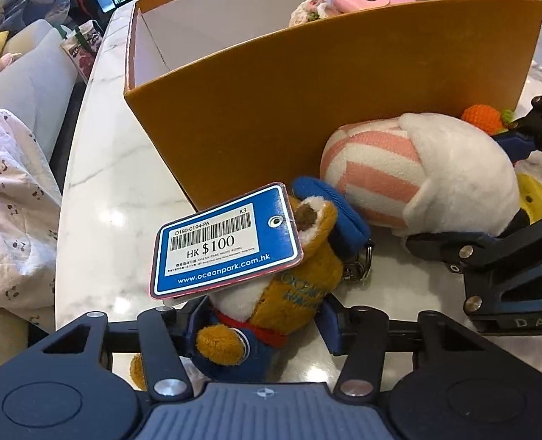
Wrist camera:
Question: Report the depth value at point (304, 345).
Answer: About 16.4cm.

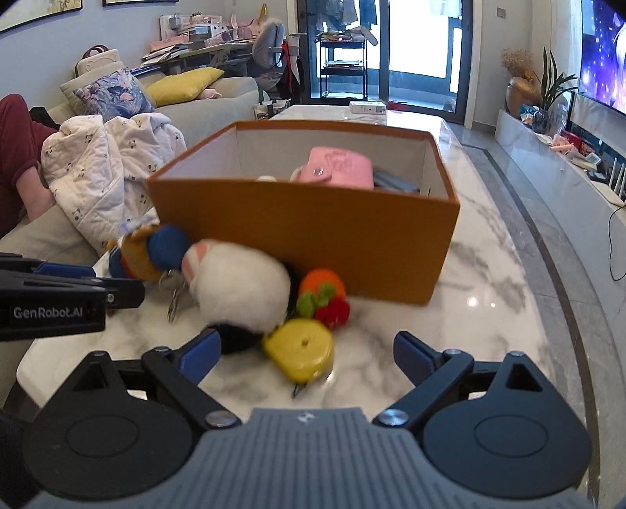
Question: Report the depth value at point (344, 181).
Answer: About 28.8cm.

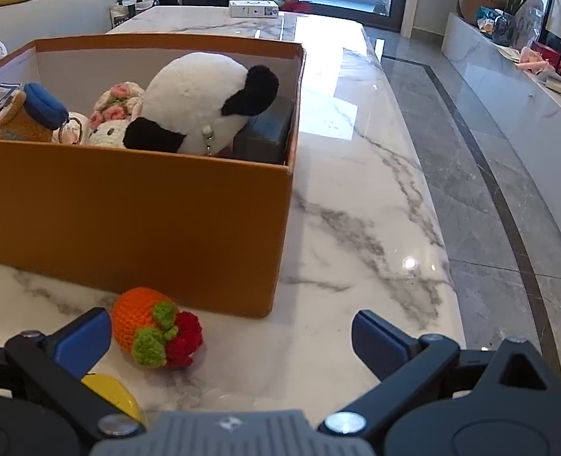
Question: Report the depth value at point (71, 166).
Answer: About 17.8cm.

